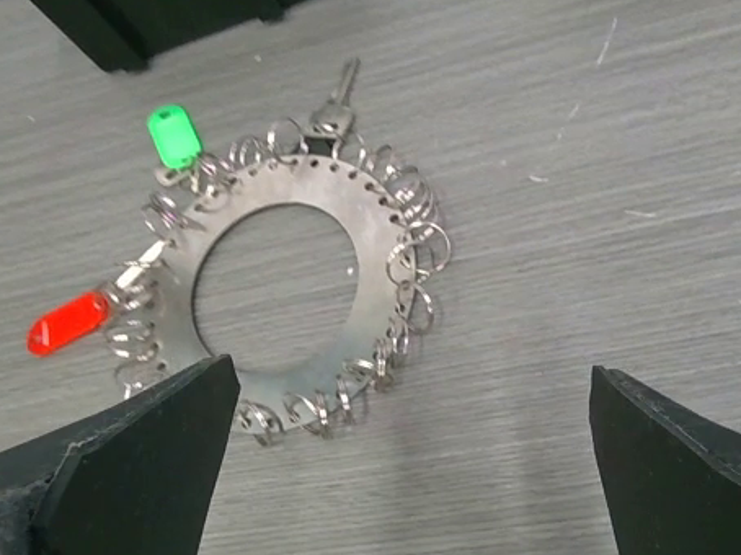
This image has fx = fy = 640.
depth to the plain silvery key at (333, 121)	33cm
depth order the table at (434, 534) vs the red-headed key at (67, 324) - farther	The red-headed key
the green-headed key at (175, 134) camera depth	35cm
